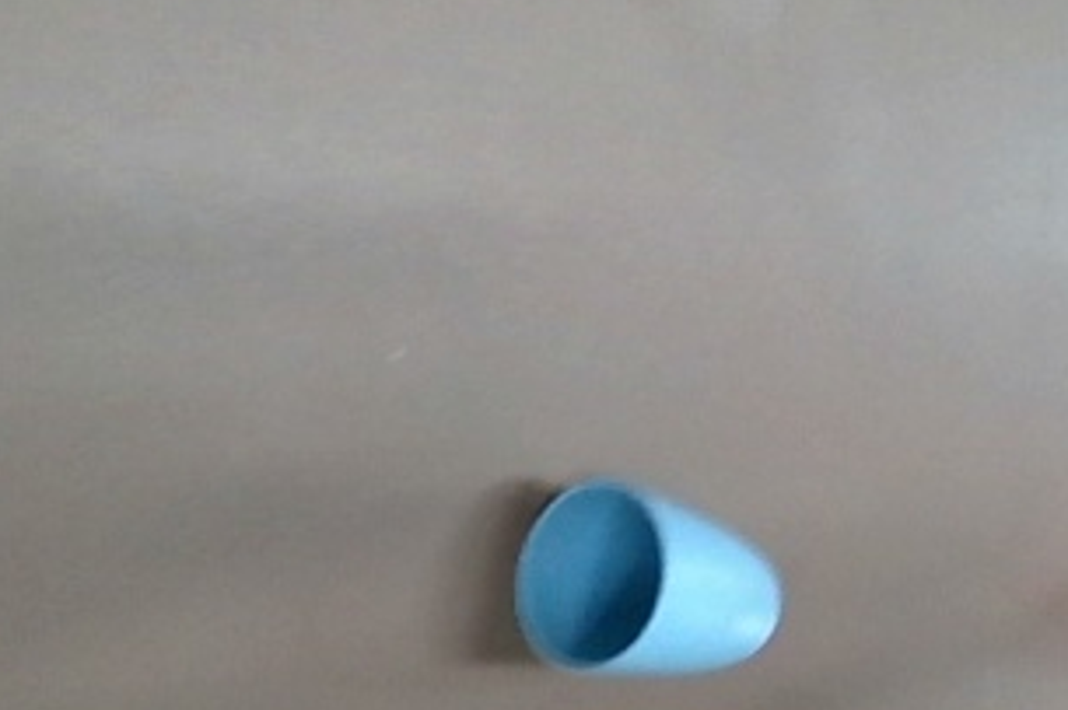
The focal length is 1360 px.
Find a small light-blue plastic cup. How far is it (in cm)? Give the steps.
Location: (621, 596)
Edge pixels: (647, 491), (647, 673)
Span in the image = 673 − 491 = 182 px
Real span ≈ 7.6 cm
Distance from the camera = focal length × real span / span in the image = 1360 × 7.6 / 182 = 56.8 cm
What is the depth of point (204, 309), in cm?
47.1
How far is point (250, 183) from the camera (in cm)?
47.4
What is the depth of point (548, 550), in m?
0.576
